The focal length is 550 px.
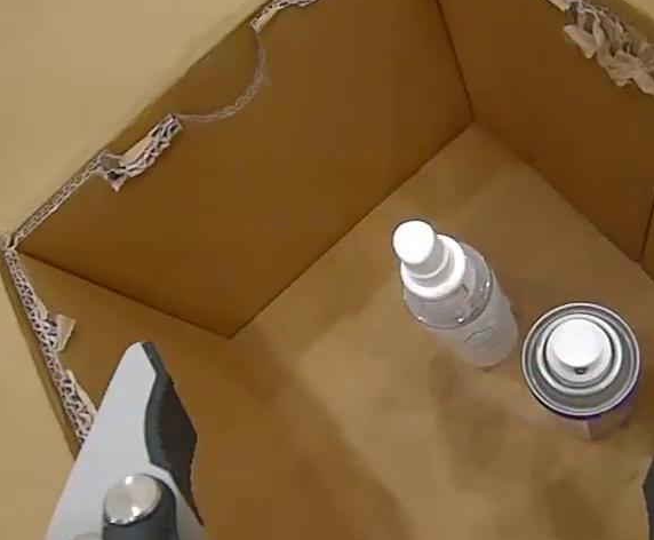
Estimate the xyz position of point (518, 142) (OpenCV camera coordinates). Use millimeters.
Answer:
(109, -72, 308)

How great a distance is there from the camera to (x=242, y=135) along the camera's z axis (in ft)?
0.925

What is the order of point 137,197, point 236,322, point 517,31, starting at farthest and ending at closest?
point 236,322 > point 137,197 > point 517,31

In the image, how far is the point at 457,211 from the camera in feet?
1.094

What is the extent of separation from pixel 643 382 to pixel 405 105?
19.9 centimetres

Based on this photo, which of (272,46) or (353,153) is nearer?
(272,46)

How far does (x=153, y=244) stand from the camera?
0.998 ft

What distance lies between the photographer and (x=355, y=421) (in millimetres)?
321

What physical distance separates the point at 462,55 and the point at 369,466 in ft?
0.759

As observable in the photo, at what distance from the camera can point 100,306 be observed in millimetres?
290

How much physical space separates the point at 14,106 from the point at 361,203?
178 mm

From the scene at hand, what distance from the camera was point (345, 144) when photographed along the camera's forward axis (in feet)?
1.033

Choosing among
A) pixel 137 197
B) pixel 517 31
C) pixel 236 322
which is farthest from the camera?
pixel 236 322

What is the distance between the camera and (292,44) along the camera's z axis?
256mm

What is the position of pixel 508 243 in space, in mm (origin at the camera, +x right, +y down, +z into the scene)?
(103, -13, 311)

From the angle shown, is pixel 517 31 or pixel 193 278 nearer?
pixel 517 31

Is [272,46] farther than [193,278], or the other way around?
[193,278]

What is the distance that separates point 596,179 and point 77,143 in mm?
231

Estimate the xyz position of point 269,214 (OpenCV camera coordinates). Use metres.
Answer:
(-0.032, -0.028, 0.328)

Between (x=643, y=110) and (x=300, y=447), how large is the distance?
10.14 inches

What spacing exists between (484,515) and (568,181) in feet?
0.597

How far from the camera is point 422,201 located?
348 millimetres

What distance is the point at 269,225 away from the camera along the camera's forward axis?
334 millimetres
